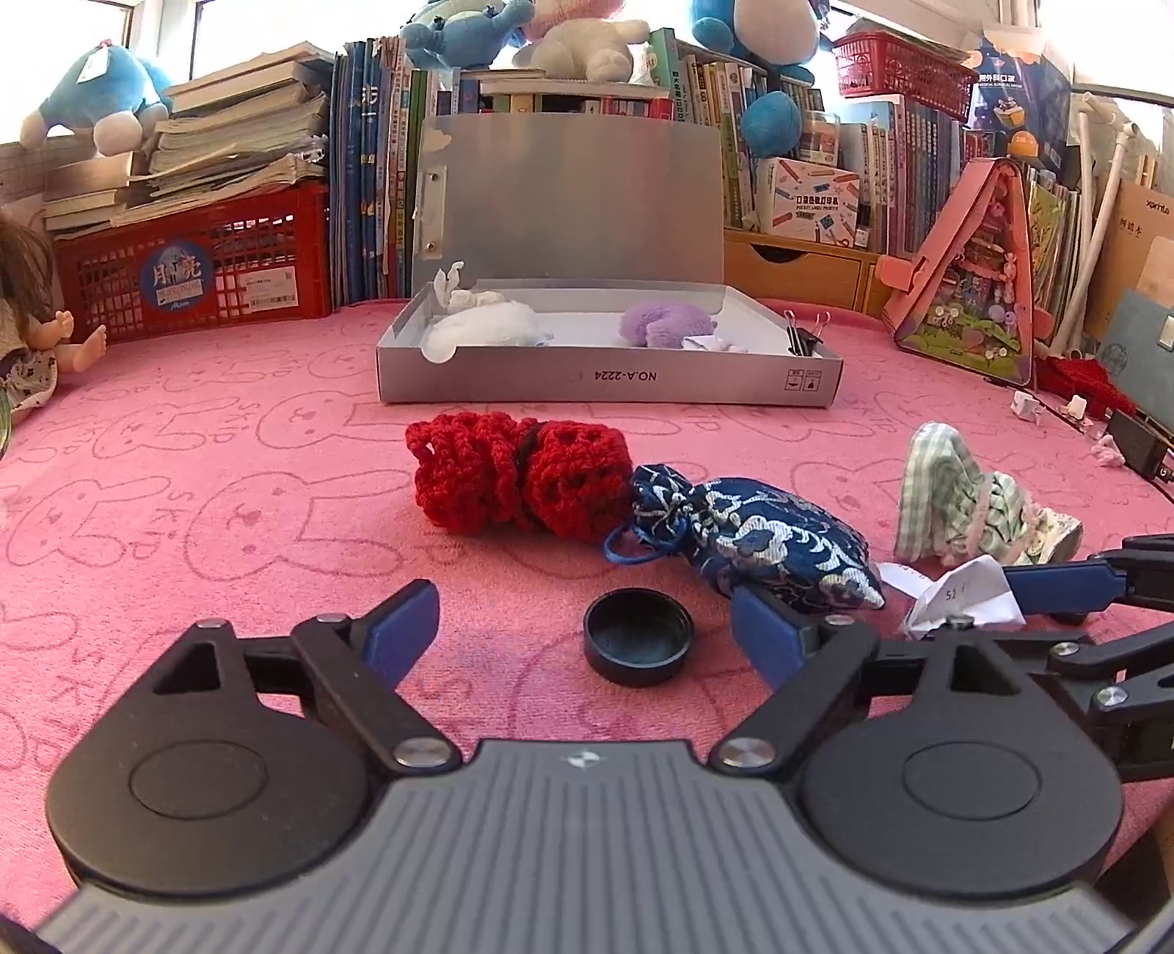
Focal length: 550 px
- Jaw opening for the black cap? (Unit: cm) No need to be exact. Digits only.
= 3
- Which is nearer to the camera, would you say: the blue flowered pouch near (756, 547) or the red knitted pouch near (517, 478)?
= blue flowered pouch
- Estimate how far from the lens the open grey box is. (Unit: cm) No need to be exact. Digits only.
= 32
